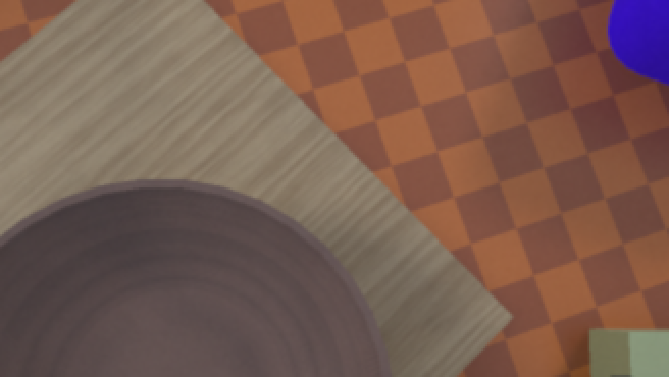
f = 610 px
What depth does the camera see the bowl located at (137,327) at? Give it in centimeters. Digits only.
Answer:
23.8
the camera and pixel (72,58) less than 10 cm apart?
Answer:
no
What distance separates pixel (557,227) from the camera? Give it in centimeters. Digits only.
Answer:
26.1
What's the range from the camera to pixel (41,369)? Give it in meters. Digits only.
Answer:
0.229
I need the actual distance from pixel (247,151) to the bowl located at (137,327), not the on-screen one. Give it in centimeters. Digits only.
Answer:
8.3
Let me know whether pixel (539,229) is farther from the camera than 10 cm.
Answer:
yes
